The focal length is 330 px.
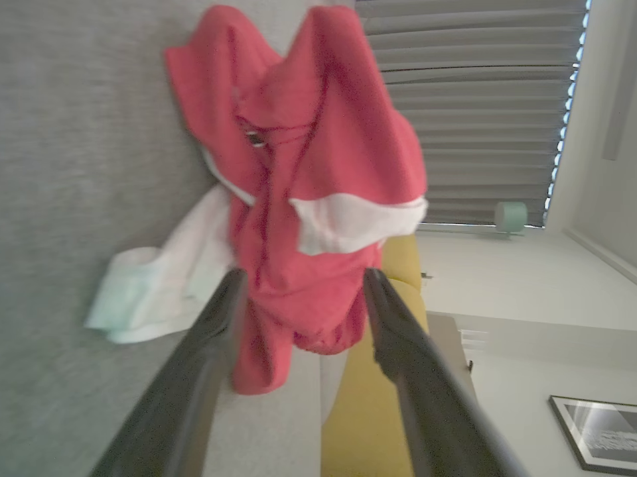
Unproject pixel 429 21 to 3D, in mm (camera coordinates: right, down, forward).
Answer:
(1028, -2012, 3085)

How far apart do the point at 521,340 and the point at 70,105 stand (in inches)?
91.77

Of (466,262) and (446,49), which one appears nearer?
(466,262)

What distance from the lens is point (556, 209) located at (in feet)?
11.06

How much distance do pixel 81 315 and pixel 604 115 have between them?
411.2 centimetres

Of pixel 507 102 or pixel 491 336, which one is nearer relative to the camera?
pixel 491 336

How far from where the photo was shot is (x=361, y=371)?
3.520 feet

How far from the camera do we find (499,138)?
329.8 cm

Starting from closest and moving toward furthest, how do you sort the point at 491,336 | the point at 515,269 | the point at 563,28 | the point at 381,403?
1. the point at 381,403
2. the point at 491,336
3. the point at 515,269
4. the point at 563,28

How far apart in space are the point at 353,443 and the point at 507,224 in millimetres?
2803

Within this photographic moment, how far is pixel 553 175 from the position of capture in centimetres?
331.8

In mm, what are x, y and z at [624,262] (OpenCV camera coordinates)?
(2393, 190, 2552)

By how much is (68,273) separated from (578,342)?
244.4cm

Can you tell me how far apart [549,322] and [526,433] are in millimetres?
671

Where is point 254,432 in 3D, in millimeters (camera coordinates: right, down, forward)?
(-48, 149, 236)

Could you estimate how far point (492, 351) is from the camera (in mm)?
1985

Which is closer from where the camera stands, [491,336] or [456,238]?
[491,336]

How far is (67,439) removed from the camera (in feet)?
0.33

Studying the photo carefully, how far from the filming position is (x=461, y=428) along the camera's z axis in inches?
2.38

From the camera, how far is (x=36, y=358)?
91 millimetres

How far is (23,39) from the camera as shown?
86 mm

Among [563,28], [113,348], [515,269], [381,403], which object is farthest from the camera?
[563,28]

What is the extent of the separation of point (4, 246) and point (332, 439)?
932 millimetres
